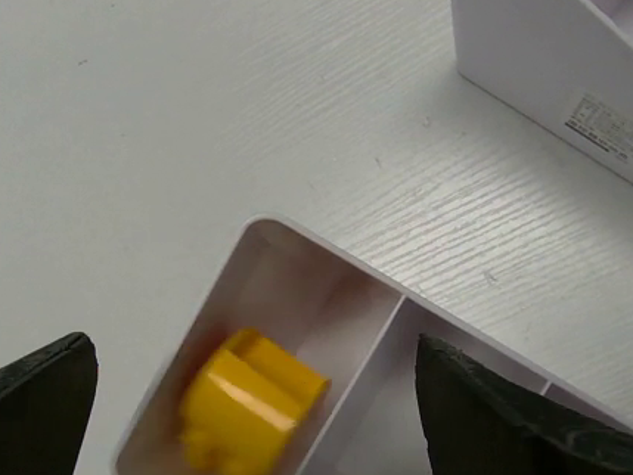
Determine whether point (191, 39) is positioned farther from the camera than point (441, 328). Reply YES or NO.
YES
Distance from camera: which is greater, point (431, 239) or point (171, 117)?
point (171, 117)
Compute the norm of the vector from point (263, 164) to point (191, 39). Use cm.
approx. 9.0 centimetres
